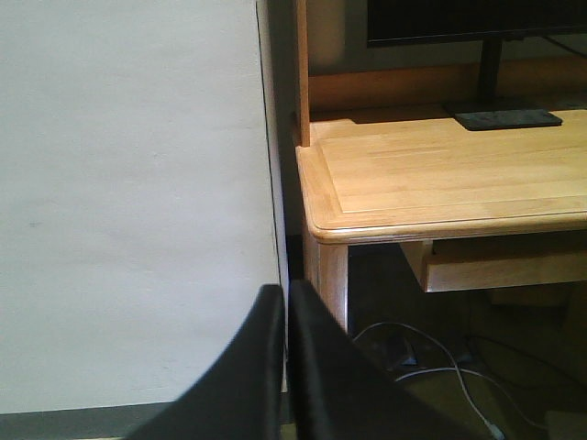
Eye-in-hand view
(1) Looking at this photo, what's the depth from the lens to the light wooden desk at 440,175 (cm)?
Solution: 66.6 centimetres.
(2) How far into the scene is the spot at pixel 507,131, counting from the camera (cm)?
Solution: 80.4 centimetres.
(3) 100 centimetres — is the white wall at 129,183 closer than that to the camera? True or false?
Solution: True.
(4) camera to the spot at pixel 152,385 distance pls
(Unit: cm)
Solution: 103.5 centimetres.
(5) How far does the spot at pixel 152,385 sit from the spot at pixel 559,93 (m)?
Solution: 1.104 metres.
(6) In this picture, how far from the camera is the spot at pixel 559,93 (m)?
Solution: 0.992 metres.
